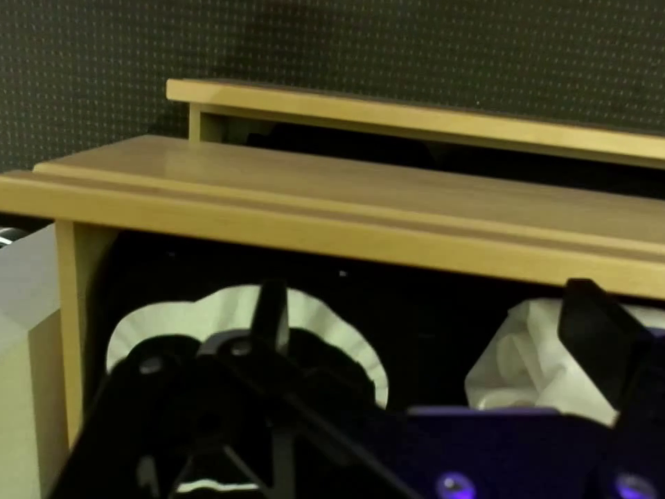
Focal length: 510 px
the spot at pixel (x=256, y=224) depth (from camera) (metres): 0.264
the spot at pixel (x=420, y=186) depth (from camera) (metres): 0.374
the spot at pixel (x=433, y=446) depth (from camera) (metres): 0.077
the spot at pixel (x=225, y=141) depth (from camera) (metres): 0.576
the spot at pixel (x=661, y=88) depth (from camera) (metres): 1.156
